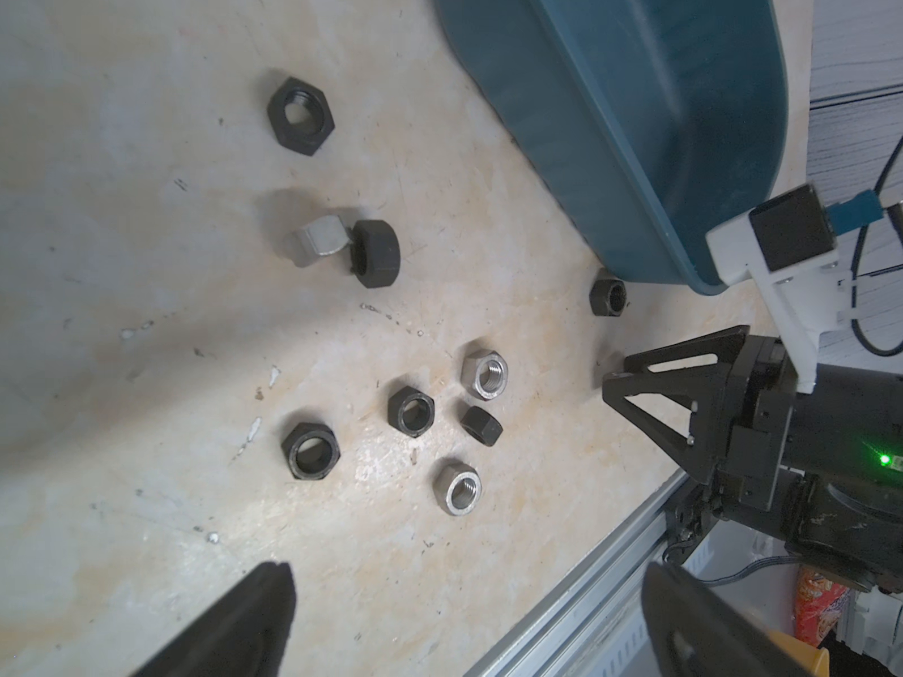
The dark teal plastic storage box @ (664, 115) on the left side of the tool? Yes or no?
No.
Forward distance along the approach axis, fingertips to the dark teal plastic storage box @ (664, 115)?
Roughly 10.2 inches.
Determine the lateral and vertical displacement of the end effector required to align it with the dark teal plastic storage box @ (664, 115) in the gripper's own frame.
Right 6.0 inches, up 4.3 inches.
